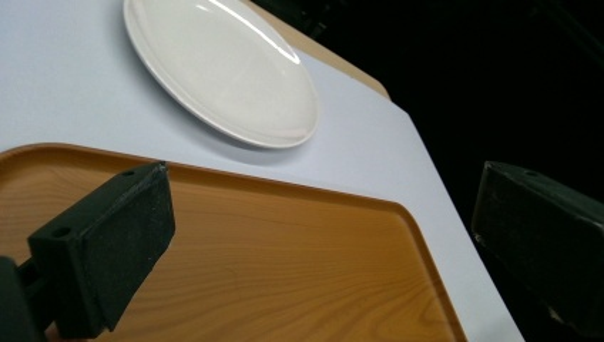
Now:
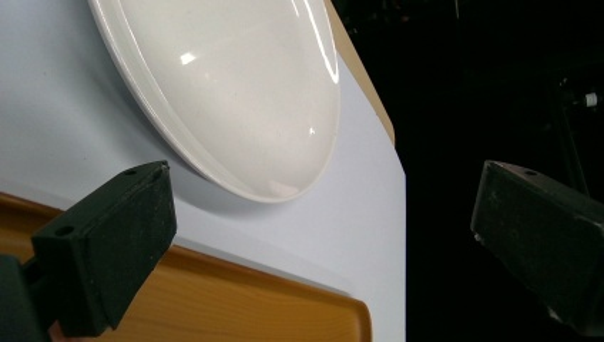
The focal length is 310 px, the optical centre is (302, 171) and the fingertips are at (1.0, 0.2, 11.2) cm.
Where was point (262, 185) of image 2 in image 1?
[275, 136]
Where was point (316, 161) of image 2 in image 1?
[308, 116]
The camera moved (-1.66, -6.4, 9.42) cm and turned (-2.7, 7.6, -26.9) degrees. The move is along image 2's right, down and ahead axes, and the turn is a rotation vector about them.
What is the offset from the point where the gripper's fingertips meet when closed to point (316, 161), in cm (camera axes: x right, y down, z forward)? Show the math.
Same point in image 1: (308, 116)
Lens distortion: small
Corrected for the turn = (308, 116) rotated by (2.7, -7.6, 26.9) degrees = (296, 101)
Shift in y = 101 - 161 = -60 px
Pixels from centre = 101 - 171 = -70 px
Depth = (focal length × move down - pixels from centre × move ahead) / shift = (310 × (-6.4) - (-70) × 9.42) / (-60) = (-1984 - (-659.4)) / (-60) = -1324.6 / (-60) = 22.1 cm
Right of the camera = (x - centre x) × depth / focal length = (316 - 302) × 22.1 / 310 = 1.0 cm
Down from the camera = (y - centre y) × depth / focal length = (161 - 171) × 22.1 / 310 = -0.7 cm
Offset = (right, down, depth) - fingertips = (1.0, -0.7, 22.1) - (1.0, 0.2, 11.2) = (0.0, -0.9, 10.9) cm
Would closing now pinch that exact spot? no
